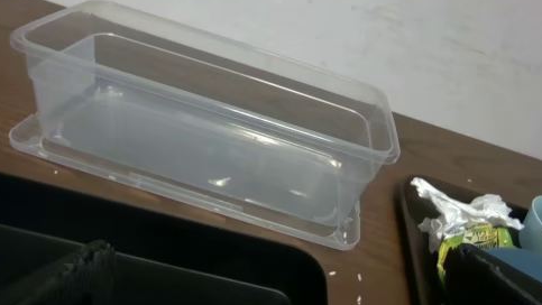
Gripper vs the black tray seen at (216, 280) in the camera picture: move up or move down to point straight at it? Use a full sentence.
Answer:
Going by the hand-eye camera, the hand must shift toward the black tray seen at (216, 280) down.
how far forward along the tool axis is the black tray seen at (216, 280) relative to the finger tips
(in millimetres) Use a full sentence.
Answer:
Moving straight along its axis, the tool tip reaches the level of the black tray seen at (216, 280) after 120 mm.
Tell me if the black tray seen at (216, 280) is further right than the fingers. Reply YES or NO.
Answer:
NO.
